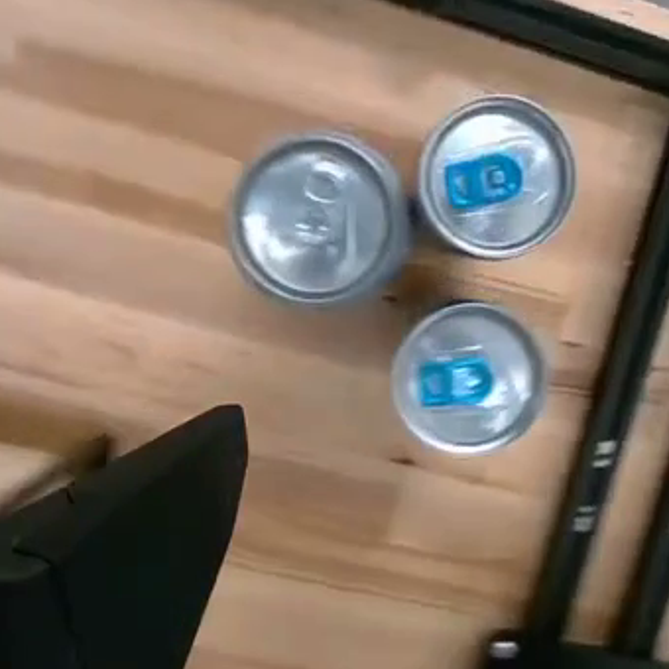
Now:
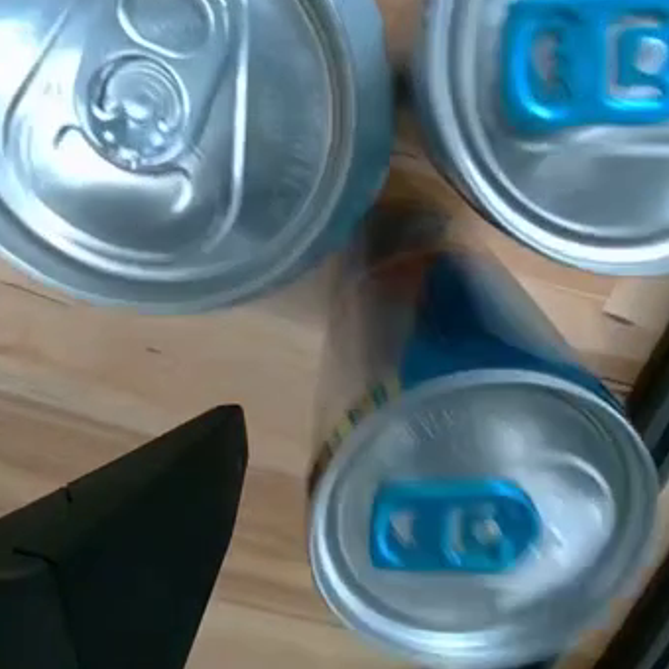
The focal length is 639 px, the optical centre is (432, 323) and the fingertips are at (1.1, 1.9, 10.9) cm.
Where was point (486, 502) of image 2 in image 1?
[469, 367]
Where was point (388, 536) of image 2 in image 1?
[427, 389]
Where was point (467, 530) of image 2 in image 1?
[462, 380]
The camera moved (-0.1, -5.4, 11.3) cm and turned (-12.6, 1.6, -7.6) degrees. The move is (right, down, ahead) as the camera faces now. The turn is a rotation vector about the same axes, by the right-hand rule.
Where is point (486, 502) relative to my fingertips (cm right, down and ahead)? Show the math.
In image 1: (469, 367)
Lens distortion: small
Corrected for the turn = (469, 367) rotated by (12.6, -1.6, 7.6) degrees = (455, 229)
Disparity in y = 229 − 502 = -273 px
Pixels from centre = 229 − 323 = -94 px
Depth = (focal length × move down − pixels from centre × move ahead) ÷ disparity = (639 × (-5.4) − (-94) × 11.3) ÷ (-273) = (-3450.6 − (-1062.2)) ÷ (-273) = -2388.4 ÷ (-273) = 8.7 cm
Right of the camera = (x − centre x) × depth ÷ focal length = (486 − 432) × 8.7 ÷ 639 = 0.7 cm
Down from the camera = (y − centre y) × depth ÷ focal length = (502 − 323) × 8.7 ÷ 639 = 2.4 cm
From the fingertips = (right, down, depth) − fingertips = (0.7, 2.4, 8.7) − (1.1, 1.9, 10.9) = (-0.4, 0.5, -2.2) cm
Would the fingertips close on that exact spot? yes
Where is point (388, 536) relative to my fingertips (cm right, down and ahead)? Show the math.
In image 1: (427, 389)
Lens distortion: small
Corrected for the turn = (427, 389) rotated by (12.6, -1.6, 7.6) degrees = (410, 246)
Disparity in y = 246 − 536 = -290 px
Pixels from centre = 246 − 323 = -77 px
Depth = (focal length × move down − pixels from centre × move ahead) ÷ disparity = (639 × (-5.4) − (-77) × 11.3) ÷ (-290) = (-3450.6 − (-870.1)) ÷ (-290) = -2580.5 ÷ (-290) = 8.9 cm
Right of the camera = (x − centre x) × depth ÷ focal length = (388 − 432) × 8.9 ÷ 639 = -0.6 cm
Down from the camera = (y − centre y) × depth ÷ focal length = (536 − 323) × 8.9 ÷ 639 = 3.0 cm
From the fingertips = (right, down, depth) − fingertips = (-0.6, 3.0, 8.9) − (1.1, 1.9, 10.9) = (-1.7, 1.1, -2.0) cm
Would the fingertips close on that exact spot? yes
